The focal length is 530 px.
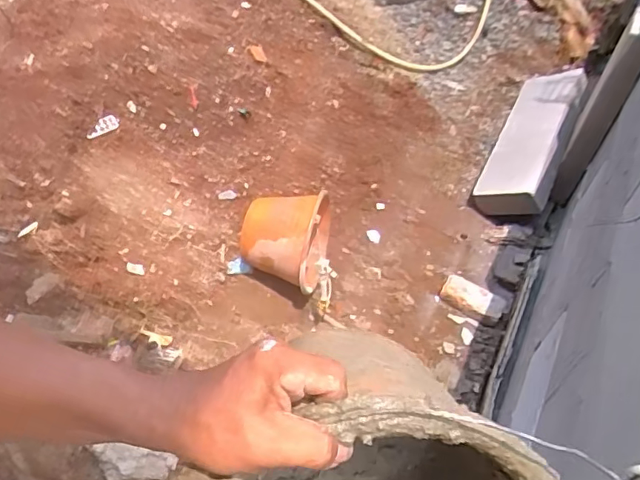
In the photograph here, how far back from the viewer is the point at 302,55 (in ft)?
6.098

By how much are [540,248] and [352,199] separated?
1.971 ft

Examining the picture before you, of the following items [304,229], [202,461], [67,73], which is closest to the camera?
[202,461]

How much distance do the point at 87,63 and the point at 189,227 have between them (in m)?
0.600

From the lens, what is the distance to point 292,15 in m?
1.883

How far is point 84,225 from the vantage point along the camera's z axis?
139.9 cm

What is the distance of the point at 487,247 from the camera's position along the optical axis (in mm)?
1710

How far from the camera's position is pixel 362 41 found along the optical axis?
198.0cm

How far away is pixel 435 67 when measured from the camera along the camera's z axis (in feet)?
6.873

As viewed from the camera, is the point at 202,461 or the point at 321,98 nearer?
the point at 202,461

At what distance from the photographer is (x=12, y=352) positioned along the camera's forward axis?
0.938 ft

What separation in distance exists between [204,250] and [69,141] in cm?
48.4

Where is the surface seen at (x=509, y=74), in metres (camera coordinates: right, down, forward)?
(0.749, -0.658, 2.162)

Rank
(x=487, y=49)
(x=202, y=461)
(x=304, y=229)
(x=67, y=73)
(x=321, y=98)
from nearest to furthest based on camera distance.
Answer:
(x=202, y=461) → (x=304, y=229) → (x=67, y=73) → (x=321, y=98) → (x=487, y=49)

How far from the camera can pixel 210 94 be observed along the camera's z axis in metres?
1.637

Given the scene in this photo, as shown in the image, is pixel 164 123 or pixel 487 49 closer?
pixel 164 123

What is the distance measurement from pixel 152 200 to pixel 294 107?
1.875 ft

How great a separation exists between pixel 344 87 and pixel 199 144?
0.587m

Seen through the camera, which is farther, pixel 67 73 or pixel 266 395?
pixel 67 73

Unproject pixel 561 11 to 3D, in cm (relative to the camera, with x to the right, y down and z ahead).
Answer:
(105.2, -99.7, 238.8)

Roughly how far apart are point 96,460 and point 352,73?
144.9 cm

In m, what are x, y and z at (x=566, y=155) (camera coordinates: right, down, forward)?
(0.776, -0.266, 1.730)

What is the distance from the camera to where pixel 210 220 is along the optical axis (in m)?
1.527
